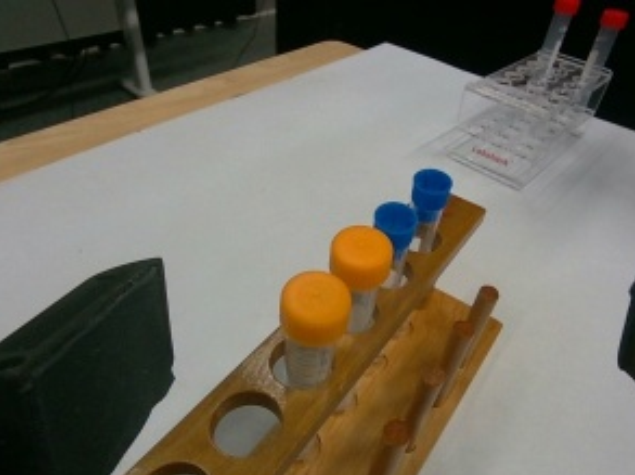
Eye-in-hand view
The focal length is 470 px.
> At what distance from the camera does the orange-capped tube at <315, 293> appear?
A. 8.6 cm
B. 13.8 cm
B. 13.8 cm
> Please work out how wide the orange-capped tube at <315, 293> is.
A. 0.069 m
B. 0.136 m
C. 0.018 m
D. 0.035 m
C. 0.018 m
